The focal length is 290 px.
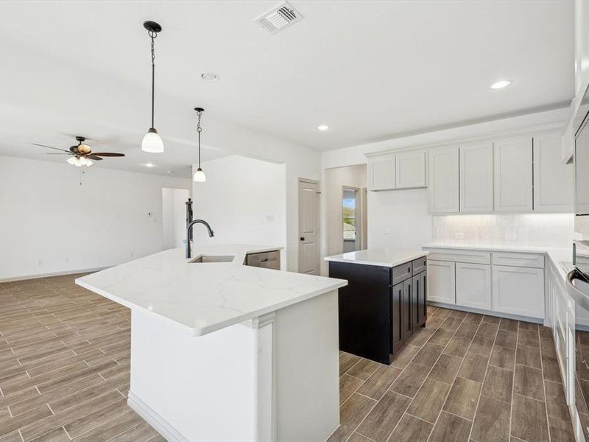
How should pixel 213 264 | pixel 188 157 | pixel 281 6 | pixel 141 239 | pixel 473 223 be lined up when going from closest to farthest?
pixel 281 6
pixel 213 264
pixel 473 223
pixel 188 157
pixel 141 239

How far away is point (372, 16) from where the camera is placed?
2094 mm

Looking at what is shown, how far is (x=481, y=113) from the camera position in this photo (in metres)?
4.08

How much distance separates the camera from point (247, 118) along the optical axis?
4094 mm

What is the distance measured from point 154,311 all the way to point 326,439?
1.35 m

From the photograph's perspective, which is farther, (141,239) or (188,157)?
(141,239)

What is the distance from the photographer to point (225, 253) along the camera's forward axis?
3.48 m

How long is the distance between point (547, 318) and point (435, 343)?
155cm

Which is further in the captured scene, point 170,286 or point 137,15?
point 137,15

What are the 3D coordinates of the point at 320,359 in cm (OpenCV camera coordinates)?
(15, 80, 170)

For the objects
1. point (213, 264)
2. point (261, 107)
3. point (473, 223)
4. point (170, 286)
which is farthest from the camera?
point (473, 223)

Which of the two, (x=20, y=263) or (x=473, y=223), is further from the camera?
(x=20, y=263)

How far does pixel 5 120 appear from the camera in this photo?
4.12 m

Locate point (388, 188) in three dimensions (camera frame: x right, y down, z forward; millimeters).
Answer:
(1566, -550, 4975)

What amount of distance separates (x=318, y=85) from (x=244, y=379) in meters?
2.87

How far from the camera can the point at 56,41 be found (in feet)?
7.52

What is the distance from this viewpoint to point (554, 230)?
3.97m

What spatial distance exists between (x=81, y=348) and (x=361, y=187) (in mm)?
6578

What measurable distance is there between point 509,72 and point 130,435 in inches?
172

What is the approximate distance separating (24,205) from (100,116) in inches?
229

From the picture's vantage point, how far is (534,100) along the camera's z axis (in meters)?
3.66

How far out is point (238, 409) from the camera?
1400 millimetres

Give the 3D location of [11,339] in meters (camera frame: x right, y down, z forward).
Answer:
(-3.28, 1.37, 3.32)
